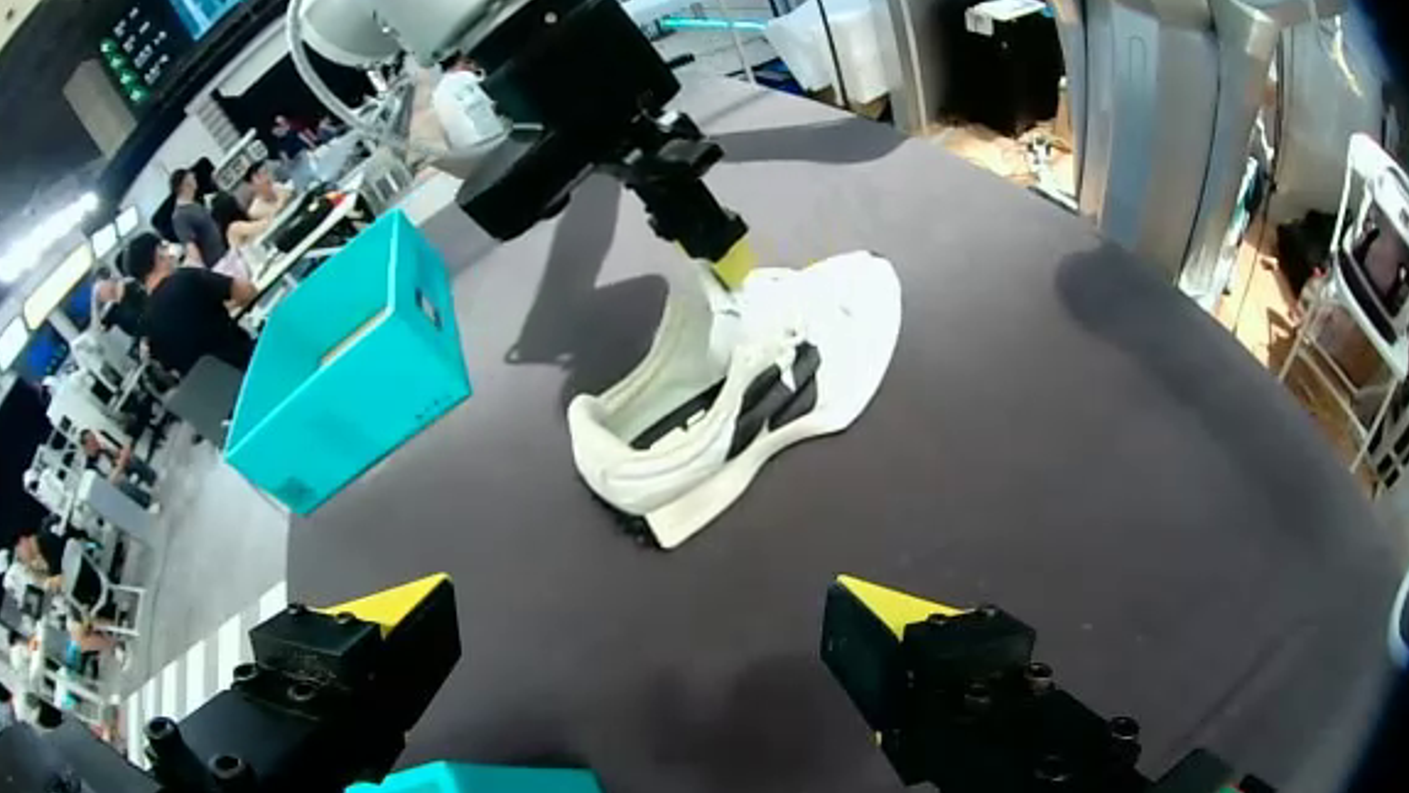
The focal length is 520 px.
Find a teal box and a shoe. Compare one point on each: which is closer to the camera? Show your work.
Teal box: pixel (359, 362), depth ≈ 47.5 cm
Shoe: pixel (767, 364), depth ≈ 32.6 cm
Compare the depths: 32.6 < 47.5
Closer to the camera: shoe
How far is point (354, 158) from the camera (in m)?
3.287
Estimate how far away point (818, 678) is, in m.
0.267
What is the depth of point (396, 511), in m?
0.495
